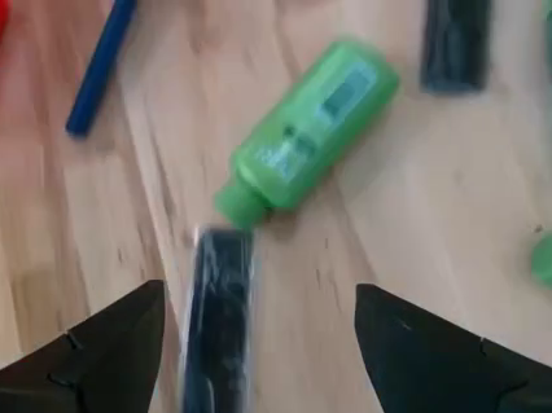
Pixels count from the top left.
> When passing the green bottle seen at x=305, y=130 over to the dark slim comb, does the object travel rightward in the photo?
no
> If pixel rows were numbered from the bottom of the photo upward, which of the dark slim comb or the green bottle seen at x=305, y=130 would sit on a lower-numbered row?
the dark slim comb
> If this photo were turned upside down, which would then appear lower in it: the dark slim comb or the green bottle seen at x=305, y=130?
the green bottle
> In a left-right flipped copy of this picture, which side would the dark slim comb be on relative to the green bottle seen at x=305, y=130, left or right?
right
